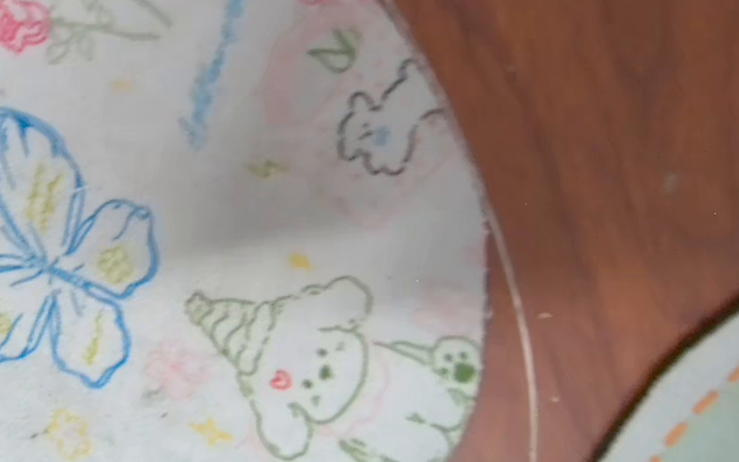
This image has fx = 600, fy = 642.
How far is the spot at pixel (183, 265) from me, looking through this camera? 5.0 inches from the camera.
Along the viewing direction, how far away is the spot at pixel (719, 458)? Estimated at 5.6 inches.
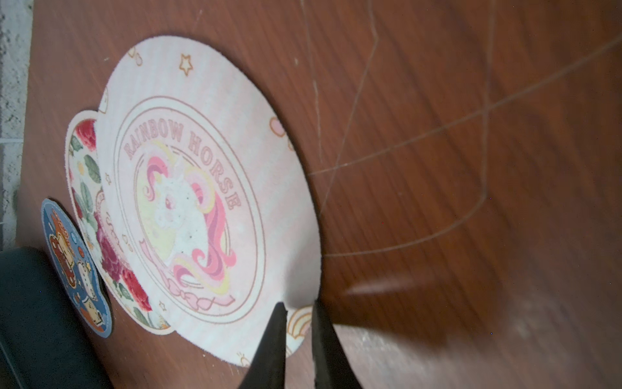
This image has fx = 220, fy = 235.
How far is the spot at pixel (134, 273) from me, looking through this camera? 7.0 inches from the camera.
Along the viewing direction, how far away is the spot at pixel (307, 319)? Estimated at 3.8 inches.
